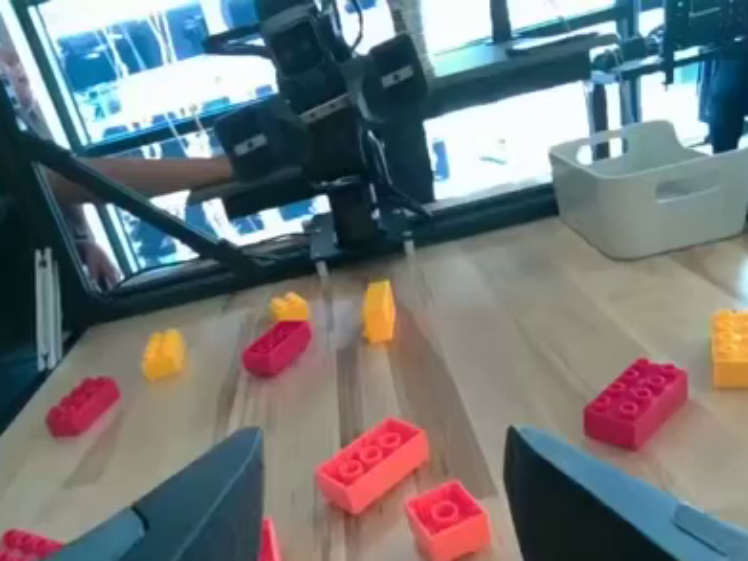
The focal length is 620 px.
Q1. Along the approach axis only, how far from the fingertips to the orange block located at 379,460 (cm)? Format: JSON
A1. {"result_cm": 21.9}

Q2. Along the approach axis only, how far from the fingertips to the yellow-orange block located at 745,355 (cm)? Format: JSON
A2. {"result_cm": 25.0}

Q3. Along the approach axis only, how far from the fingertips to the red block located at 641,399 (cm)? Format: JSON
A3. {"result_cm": 22.8}

